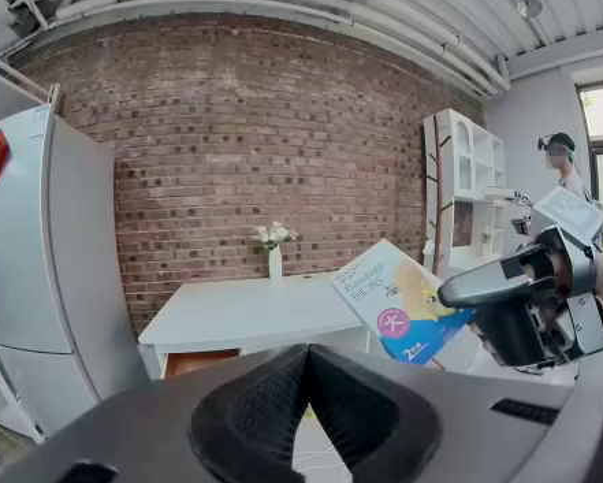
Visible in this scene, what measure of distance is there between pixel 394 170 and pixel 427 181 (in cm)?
32.0

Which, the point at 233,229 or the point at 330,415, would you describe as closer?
the point at 330,415

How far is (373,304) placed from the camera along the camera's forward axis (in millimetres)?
189

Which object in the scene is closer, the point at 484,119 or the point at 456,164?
the point at 456,164

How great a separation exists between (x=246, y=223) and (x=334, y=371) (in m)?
1.165

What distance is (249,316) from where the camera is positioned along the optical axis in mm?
755

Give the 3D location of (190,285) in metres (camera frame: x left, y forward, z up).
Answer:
(0.630, 1.087, -0.247)

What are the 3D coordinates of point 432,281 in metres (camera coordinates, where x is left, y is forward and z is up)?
(-0.131, 0.182, -0.040)

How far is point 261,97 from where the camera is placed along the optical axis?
1.129 metres

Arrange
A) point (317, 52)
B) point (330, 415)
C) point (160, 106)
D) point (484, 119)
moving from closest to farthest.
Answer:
1. point (330, 415)
2. point (160, 106)
3. point (317, 52)
4. point (484, 119)

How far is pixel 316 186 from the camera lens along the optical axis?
1288 mm

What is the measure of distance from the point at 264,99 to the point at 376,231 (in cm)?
117.9

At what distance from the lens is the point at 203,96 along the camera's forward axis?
1027 millimetres

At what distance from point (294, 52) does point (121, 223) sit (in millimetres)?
1564

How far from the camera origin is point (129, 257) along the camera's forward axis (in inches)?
39.35

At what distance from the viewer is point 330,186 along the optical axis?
4.313 ft

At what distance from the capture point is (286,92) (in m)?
1.169

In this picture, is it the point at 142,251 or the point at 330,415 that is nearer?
the point at 330,415

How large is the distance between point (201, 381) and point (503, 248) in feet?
8.457

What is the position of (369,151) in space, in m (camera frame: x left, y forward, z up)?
(-0.491, 1.383, 0.659)

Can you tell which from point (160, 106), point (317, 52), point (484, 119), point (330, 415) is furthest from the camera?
point (484, 119)

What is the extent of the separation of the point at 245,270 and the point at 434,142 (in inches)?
67.50

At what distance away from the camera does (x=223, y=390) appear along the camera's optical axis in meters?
0.061
